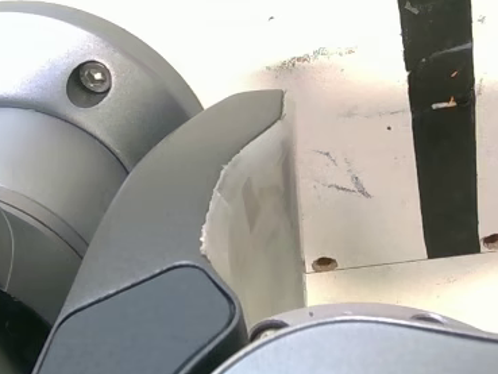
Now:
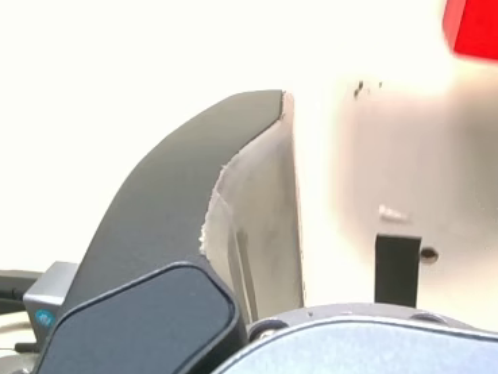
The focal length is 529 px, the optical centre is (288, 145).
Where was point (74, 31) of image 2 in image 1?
out of view
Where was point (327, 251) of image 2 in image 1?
out of view
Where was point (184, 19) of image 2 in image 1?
out of view
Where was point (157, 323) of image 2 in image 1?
on the gripper
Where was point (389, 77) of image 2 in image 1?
out of view
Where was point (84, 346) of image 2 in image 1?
on the gripper
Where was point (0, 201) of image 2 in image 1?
out of view
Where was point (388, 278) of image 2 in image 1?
out of view
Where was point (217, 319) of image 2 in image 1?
on the gripper
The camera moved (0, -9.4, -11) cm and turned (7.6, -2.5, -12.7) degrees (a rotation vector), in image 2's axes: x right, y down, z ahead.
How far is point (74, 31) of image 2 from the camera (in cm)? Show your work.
Match in image 1: out of view, so can't triangulate
Depth by eye ≈ 22.4 cm
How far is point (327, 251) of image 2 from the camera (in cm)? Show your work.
Match in image 1: out of view, so can't triangulate
Depth by eye ≈ 25.0 cm
